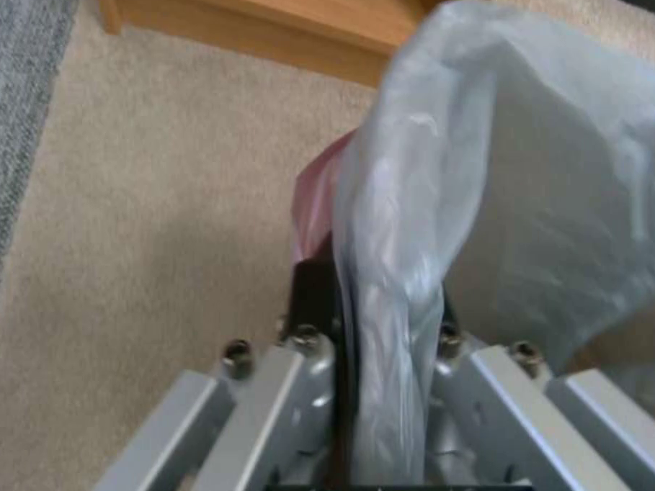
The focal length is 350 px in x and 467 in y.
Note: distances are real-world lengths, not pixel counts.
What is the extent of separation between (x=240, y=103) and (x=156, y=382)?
0.772ft

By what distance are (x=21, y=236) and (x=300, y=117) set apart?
0.914 ft

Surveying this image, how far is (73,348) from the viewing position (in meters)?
0.281

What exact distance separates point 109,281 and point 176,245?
59mm

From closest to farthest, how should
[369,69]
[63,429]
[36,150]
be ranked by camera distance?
1. [63,429]
2. [36,150]
3. [369,69]

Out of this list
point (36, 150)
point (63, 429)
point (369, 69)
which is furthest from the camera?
point (369, 69)

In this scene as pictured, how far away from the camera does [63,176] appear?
32.0 cm

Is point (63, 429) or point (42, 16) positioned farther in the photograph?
point (42, 16)

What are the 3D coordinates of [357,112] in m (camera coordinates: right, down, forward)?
(0.037, -0.125, 0.441)

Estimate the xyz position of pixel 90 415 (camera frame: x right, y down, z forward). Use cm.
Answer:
(-18.4, 9.9, 26.8)

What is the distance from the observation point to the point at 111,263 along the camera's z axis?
0.310 metres

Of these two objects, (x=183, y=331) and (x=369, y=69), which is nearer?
(x=183, y=331)

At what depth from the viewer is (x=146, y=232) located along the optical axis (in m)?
0.326

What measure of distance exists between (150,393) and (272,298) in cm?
12.0

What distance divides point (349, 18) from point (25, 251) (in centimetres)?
35.7

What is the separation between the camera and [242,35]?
393 mm

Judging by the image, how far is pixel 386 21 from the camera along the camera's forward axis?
1.349 ft

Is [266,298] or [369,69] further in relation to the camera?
[369,69]

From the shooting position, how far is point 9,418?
0.257m

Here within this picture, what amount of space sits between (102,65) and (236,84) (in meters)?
0.135

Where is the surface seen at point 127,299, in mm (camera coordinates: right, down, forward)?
(-174, 36, 303)

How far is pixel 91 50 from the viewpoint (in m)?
0.362

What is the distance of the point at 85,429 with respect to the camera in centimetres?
26.4
